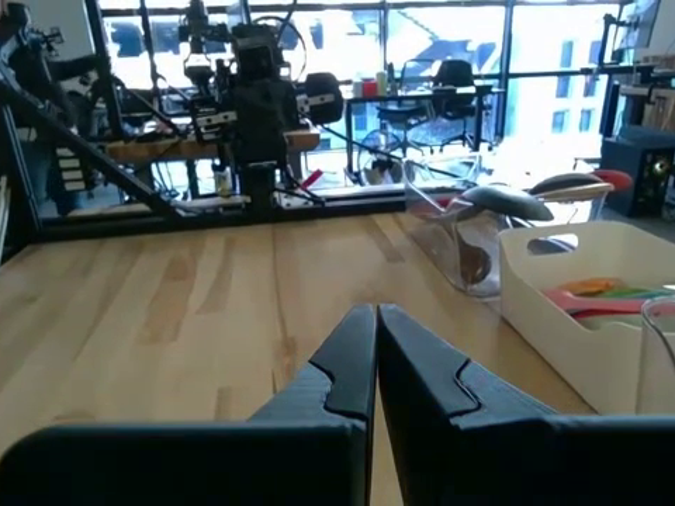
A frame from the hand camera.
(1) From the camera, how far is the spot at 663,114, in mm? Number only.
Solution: 3303
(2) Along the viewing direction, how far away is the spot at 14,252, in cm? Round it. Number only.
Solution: 68
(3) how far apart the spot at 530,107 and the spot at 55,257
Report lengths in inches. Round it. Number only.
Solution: 187
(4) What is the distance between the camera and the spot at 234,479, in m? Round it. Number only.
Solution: 0.04
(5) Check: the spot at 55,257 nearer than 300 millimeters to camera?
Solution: Nope.
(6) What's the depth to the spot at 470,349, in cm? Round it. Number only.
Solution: 40
